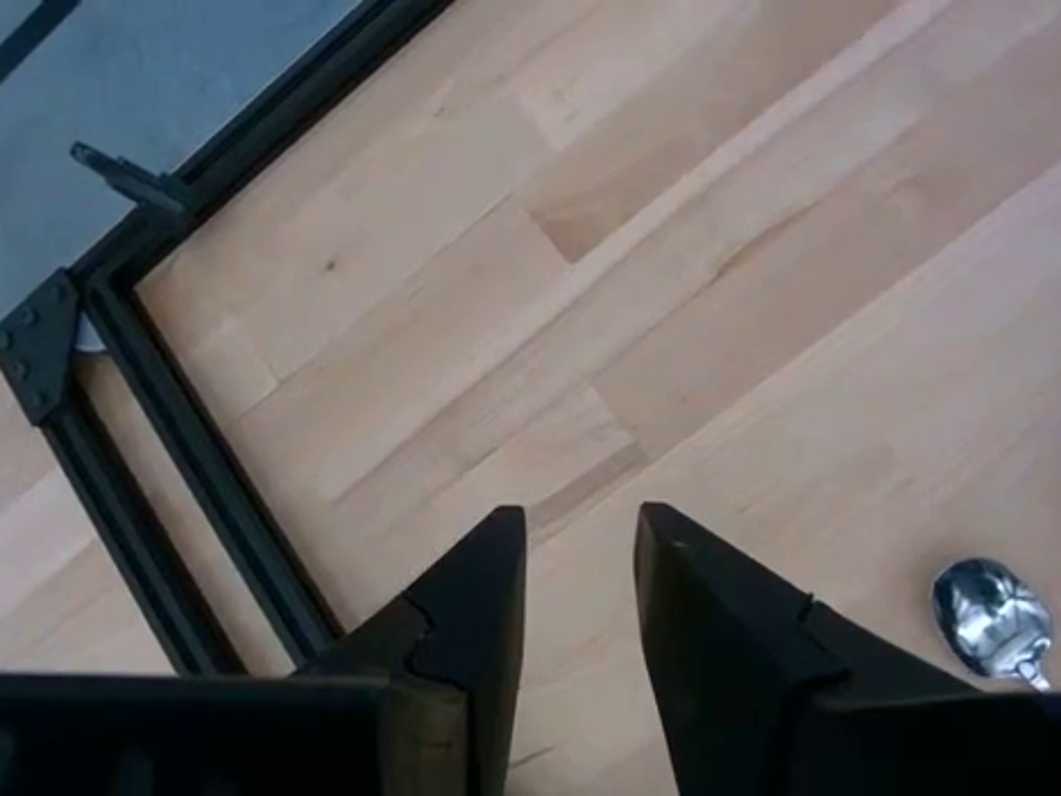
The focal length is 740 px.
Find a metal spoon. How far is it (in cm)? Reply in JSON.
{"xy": [994, 620], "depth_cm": 27.7}
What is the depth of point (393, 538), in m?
0.352
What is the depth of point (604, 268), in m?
0.340
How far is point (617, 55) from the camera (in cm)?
34.7
